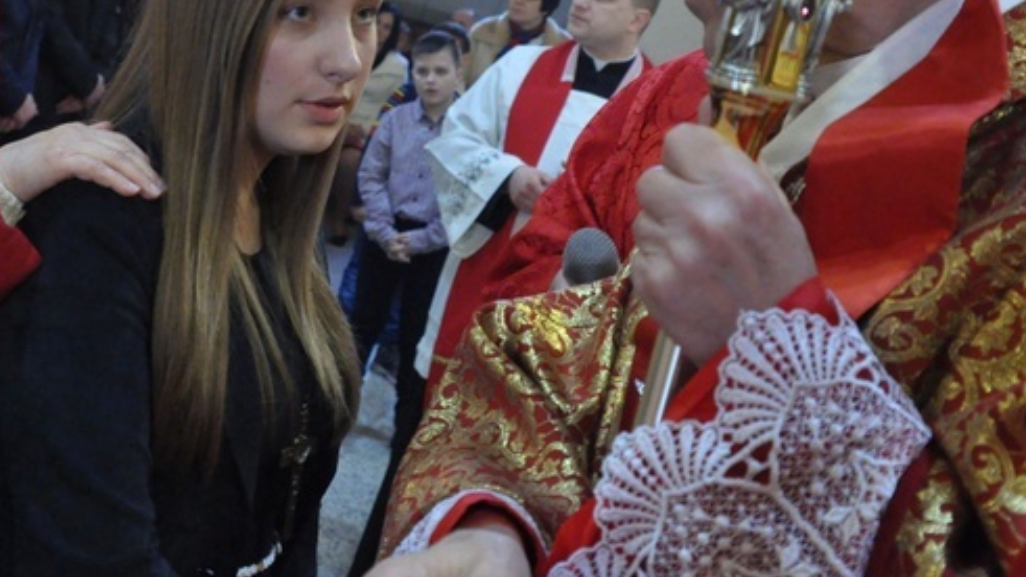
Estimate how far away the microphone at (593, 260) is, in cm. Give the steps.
Edges: (561, 258), (620, 258)
Physical size parallel to the image plane ≈ 8.2 cm
Size in pixels = 620 − 561 = 59 px
Focal length ≈ 1720 px
Distance from the camera = focal length × physical size ÷ size in pixels = 1720 × 8.2 ÷ 59 = 239.1 cm
